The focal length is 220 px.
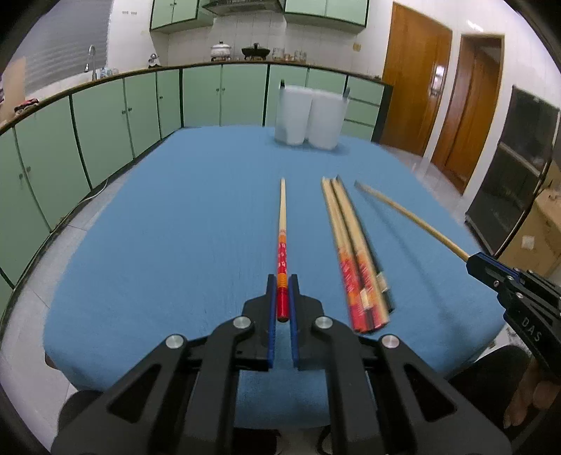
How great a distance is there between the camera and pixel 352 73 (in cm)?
155.2

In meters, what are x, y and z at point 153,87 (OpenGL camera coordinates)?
(-1.125, 1.242, -1.332)

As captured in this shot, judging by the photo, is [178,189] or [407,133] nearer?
[178,189]

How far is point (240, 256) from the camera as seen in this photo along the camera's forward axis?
0.201m

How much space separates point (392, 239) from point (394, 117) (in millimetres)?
2750

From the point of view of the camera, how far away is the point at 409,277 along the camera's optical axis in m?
0.199

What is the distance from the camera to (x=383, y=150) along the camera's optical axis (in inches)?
20.55

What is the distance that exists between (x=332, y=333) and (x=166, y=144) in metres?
0.497

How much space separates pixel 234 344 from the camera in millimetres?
60

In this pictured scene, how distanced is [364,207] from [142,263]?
0.926 feet

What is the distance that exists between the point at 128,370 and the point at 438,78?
3.325 meters

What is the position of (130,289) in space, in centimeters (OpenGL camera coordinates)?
(-13.6, -5.5, -15.3)

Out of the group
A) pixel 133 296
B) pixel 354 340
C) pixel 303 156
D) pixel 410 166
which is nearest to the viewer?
pixel 354 340

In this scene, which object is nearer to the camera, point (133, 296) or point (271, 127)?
point (133, 296)

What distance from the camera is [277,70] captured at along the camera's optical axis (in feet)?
5.288

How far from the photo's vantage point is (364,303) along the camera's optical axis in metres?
0.168

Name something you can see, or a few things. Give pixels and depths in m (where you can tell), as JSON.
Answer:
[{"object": "red-handled chopstick", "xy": [282, 224]}, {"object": "blue desk", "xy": [175, 228], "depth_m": 0.220}]

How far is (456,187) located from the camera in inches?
71.66
